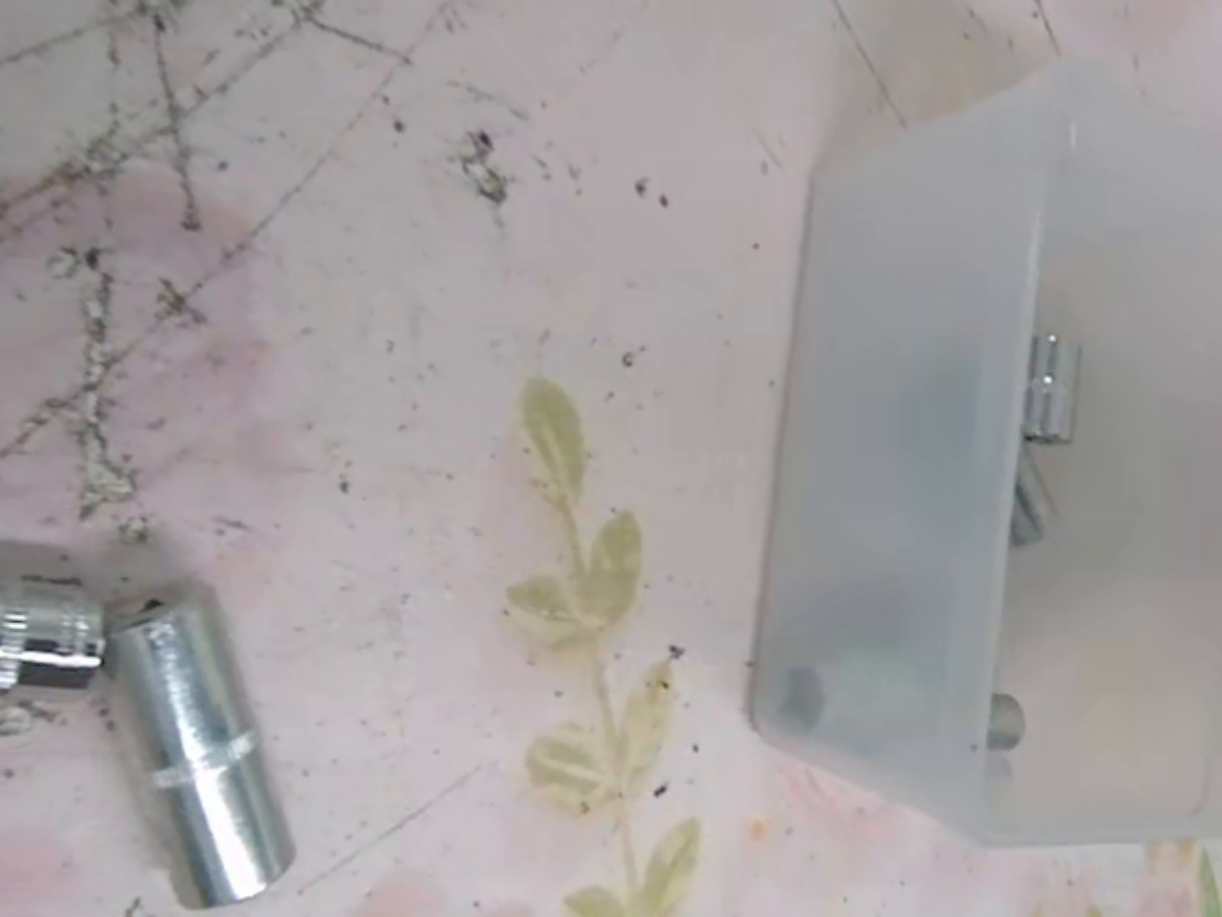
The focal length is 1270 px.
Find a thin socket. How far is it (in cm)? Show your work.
Pixel: (170, 640)
Edges: (150, 601), (247, 897)
Apparent size = √((247 - 150)² + (897 - 601)²) = 311 px
Actual size ≈ 4.7 cm
Depth = focal length · actual size / apparent size = 1270 · 4.7 / 311 = 19.2 cm
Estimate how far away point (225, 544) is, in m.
0.218
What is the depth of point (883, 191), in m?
0.283
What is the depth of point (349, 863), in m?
0.236
